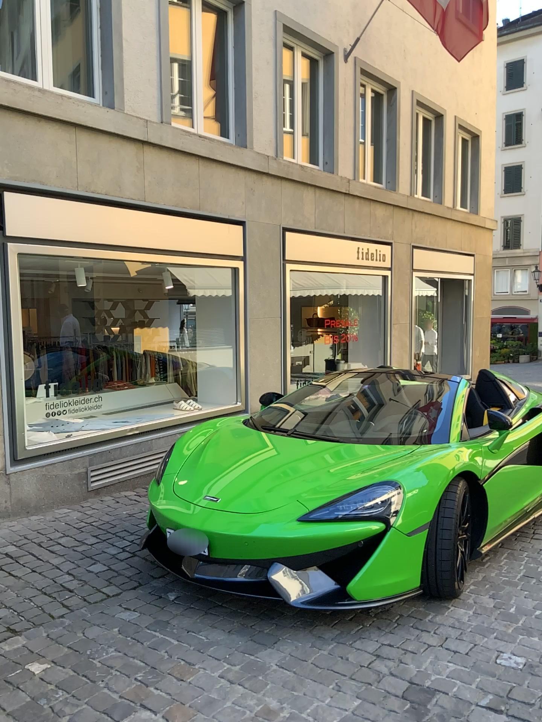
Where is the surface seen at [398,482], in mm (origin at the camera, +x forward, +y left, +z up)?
(2977, -637, -642)

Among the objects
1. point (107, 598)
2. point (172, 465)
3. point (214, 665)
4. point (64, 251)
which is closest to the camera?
point (214, 665)

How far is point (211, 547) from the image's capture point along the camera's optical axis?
2.94 meters

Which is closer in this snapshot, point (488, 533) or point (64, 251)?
point (488, 533)

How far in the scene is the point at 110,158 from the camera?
4.74 m

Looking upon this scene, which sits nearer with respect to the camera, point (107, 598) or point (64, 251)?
point (107, 598)

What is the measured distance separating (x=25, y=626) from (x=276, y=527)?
132 cm

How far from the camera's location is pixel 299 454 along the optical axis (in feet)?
11.1

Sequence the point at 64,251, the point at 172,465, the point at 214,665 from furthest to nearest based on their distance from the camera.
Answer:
1. the point at 64,251
2. the point at 172,465
3. the point at 214,665

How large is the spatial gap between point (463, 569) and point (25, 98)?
4253mm

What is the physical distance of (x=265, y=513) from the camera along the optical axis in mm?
2918

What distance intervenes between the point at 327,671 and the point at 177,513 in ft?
3.58

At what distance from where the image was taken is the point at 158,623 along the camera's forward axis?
2904 millimetres

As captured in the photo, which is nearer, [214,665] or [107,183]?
[214,665]

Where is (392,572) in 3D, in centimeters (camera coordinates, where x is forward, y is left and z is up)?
(284, -58, -104)

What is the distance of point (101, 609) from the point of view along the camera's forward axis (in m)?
3.06

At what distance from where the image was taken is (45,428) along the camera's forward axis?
4.65 meters

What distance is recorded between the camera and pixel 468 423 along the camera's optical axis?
4461 mm

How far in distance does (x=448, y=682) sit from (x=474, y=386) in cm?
242

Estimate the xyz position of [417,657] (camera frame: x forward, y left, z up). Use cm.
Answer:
(256, -63, -130)

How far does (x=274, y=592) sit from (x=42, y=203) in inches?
125

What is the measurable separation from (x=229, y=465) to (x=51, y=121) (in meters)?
2.89

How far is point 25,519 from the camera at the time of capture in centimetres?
429
